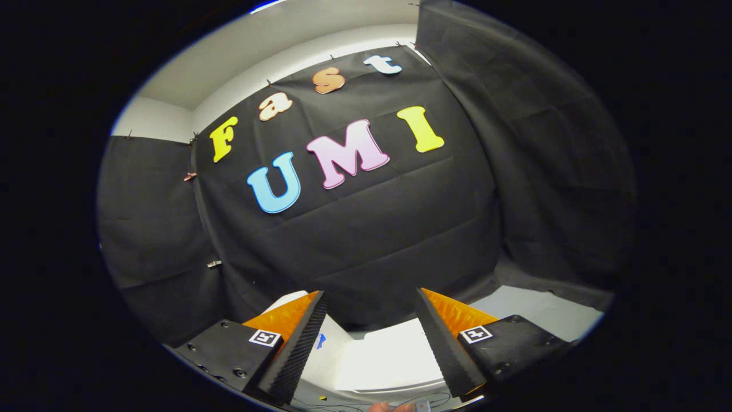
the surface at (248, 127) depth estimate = 918 millimeters
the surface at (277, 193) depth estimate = 879 millimeters
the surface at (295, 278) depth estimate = 898 millimeters
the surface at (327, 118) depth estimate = 881 millimeters
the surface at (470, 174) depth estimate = 865 millimeters
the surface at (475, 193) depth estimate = 872 millimeters
